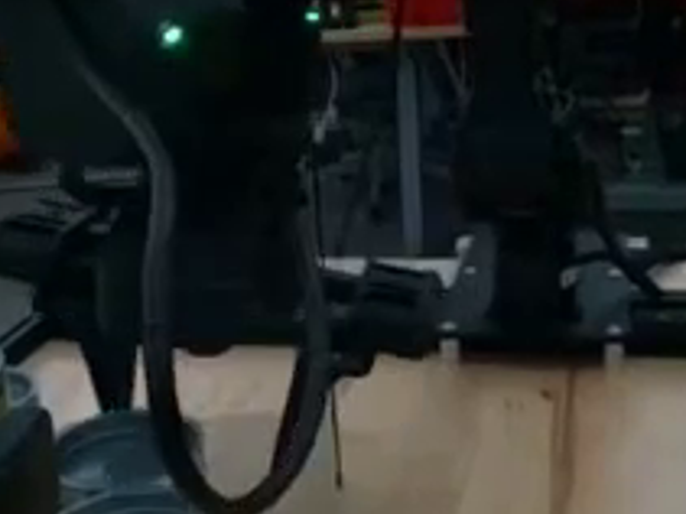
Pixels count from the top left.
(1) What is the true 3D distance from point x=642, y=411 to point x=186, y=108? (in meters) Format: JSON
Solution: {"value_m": 0.402}
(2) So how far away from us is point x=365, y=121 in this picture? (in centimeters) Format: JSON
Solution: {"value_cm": 343.4}
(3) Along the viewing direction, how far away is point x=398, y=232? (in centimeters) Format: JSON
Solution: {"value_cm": 322.7}
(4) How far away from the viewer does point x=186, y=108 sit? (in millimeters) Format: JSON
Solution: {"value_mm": 321}
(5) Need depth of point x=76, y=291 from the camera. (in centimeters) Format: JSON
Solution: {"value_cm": 41.8}
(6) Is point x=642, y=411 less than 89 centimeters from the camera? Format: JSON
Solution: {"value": true}
